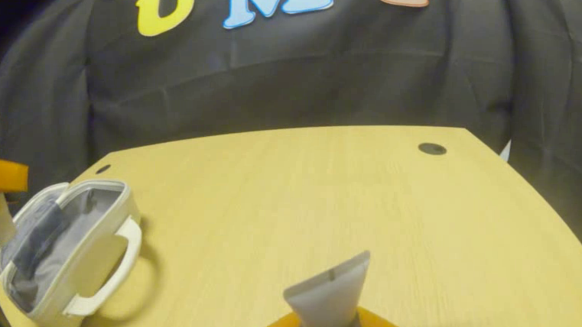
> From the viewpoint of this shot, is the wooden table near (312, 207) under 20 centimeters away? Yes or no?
no
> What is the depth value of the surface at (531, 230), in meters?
0.191 meters
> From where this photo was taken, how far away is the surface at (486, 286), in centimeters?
14.7 centimeters
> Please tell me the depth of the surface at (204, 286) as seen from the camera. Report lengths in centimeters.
20.6 centimeters
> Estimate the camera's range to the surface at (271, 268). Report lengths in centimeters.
22.1 centimeters
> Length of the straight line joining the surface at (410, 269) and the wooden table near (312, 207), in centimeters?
14.7 centimeters
